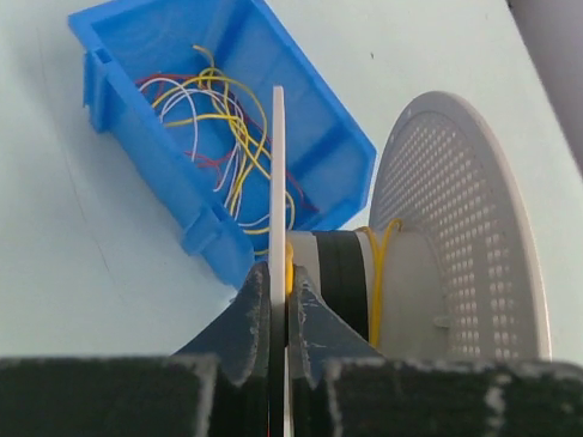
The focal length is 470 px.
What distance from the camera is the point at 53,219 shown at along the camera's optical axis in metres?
0.380

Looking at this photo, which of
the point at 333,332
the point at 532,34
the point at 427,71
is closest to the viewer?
the point at 333,332

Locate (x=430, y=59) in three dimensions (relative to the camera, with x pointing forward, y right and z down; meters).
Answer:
(0.624, 0.185, -0.212)

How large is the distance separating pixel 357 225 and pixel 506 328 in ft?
1.215

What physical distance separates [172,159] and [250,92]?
16.1 cm

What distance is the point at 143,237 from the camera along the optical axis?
1.329ft

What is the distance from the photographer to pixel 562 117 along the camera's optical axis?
763 mm

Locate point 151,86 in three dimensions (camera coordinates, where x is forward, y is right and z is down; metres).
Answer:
(0.441, -0.133, -0.125)

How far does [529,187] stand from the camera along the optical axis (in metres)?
0.632

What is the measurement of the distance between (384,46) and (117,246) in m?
0.413

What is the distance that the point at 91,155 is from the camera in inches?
16.03

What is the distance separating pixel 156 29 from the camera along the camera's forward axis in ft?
1.265

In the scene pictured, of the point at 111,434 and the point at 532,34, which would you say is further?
the point at 532,34

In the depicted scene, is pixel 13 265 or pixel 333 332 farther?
pixel 13 265

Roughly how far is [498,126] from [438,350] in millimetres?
554

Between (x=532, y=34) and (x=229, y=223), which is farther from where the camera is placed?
(x=532, y=34)

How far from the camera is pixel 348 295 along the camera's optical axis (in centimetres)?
19.6

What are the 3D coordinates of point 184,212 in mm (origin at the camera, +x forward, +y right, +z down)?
(385, -88, -5)

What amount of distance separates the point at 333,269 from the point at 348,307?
0.018 metres

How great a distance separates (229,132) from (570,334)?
1.598 ft

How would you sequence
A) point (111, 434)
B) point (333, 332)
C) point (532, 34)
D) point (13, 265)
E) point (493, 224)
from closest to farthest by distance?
1. point (111, 434)
2. point (333, 332)
3. point (493, 224)
4. point (13, 265)
5. point (532, 34)

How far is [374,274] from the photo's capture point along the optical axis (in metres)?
0.203

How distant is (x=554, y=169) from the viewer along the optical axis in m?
0.665
